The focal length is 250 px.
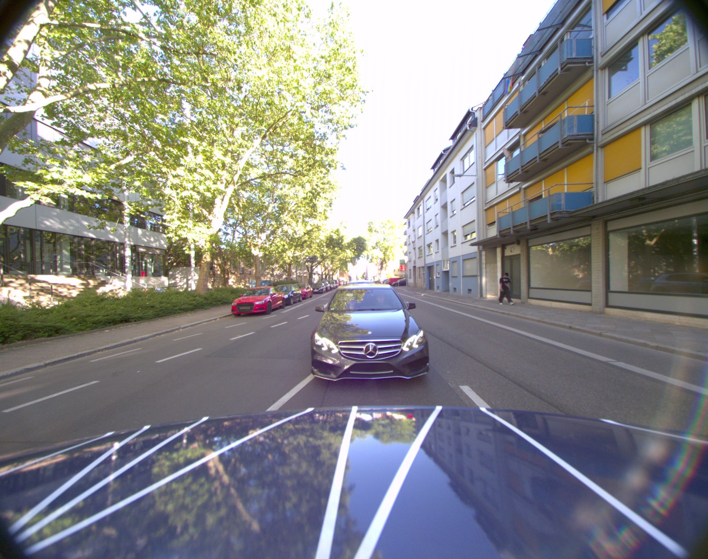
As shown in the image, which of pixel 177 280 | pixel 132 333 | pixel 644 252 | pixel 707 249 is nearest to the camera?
pixel 132 333

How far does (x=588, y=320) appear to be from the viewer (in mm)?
8585

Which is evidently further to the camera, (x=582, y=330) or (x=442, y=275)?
(x=442, y=275)

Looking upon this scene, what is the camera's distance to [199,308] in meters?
13.5

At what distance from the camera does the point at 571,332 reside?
24.4 feet

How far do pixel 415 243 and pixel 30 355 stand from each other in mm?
37479

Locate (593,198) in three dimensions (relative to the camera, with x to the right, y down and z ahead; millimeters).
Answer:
(8705, -3072, 9091)

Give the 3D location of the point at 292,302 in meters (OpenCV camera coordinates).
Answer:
(-4.40, 1.43, 17.39)

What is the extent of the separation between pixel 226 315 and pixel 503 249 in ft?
53.2

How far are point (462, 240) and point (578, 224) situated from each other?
36.1 ft

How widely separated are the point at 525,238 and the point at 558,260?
2.04 m

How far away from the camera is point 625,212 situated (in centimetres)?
801

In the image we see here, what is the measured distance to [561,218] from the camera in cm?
903

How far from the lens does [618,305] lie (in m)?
8.45

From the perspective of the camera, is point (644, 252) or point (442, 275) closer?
point (644, 252)

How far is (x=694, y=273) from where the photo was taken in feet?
41.7

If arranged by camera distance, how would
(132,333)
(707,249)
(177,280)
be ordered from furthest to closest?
(177,280)
(707,249)
(132,333)

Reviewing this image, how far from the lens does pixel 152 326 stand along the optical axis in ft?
32.9

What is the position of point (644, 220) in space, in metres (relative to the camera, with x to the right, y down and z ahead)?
(8.84, -1.88, 7.61)

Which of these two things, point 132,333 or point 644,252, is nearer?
point 132,333

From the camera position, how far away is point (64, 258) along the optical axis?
1910cm

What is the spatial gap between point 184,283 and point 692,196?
45.8 m

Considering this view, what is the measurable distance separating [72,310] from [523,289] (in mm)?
19249
